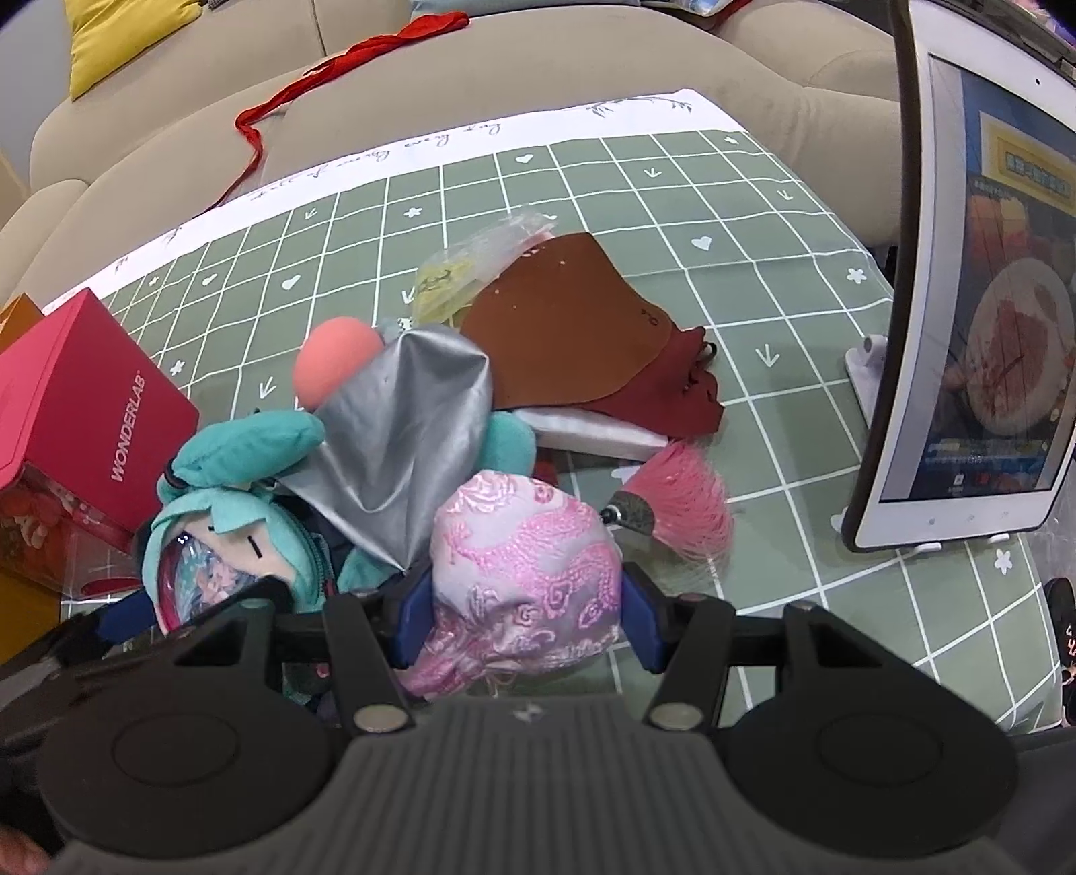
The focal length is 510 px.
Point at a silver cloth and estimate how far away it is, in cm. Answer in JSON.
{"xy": [405, 427], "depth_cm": 18.7}
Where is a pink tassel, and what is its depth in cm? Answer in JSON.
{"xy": [681, 493], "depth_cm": 17.9}
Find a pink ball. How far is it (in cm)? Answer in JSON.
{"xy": [341, 344], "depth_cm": 21.5}
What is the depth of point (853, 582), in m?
0.177
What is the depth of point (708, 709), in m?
0.063
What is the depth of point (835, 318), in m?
0.246
